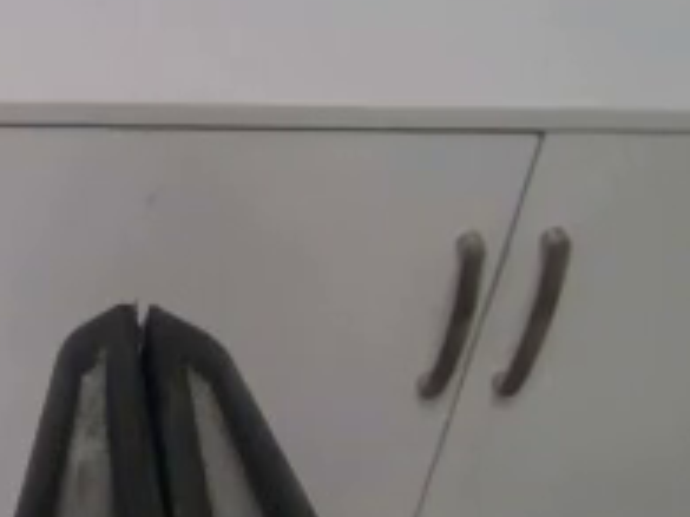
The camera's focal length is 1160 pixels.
### Tell me how far into the scene the surface at [373, 118] sits, measured from the camera.
0.492 m

### Camera-to-surface at [214, 182] range?
0.488 m

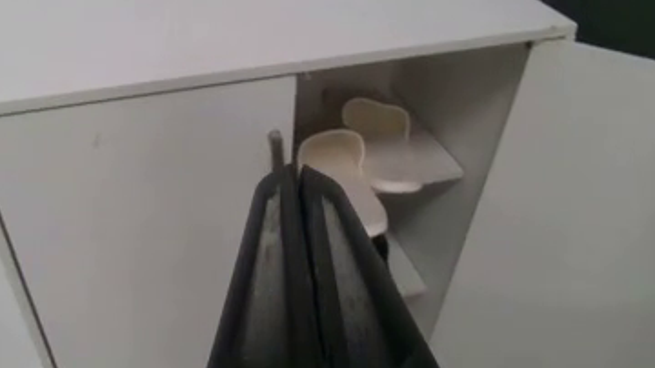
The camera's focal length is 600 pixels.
### Tell me how far into the scene the surface at [575, 86] sits, measured from the camera.
0.565 m

### Camera-to-surface at [604, 62] range?
0.545 m

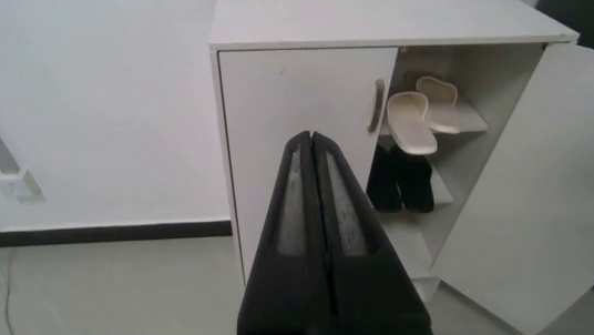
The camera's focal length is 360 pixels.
### Tell me how far into the scene the surface at [450, 142] sits, measured from the camera.
0.848 m

### Camera-to-surface at [364, 81] range?
0.520 m

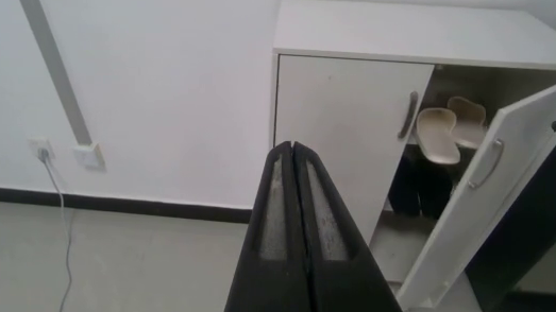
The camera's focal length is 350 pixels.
### Tell me how far into the scene the surface at [291, 63] sits, measured from the camera.
0.553 m

### Camera-to-surface at [503, 96] range?
0.788 m

